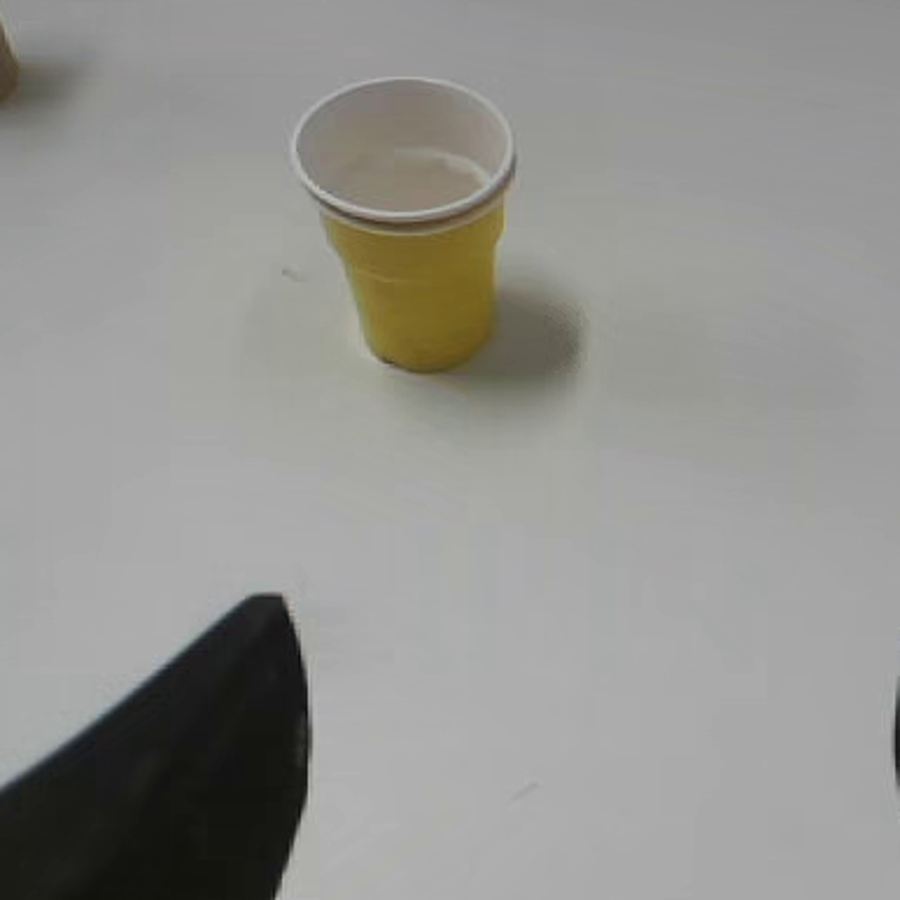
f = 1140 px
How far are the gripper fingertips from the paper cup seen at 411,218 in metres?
0.243 meters.
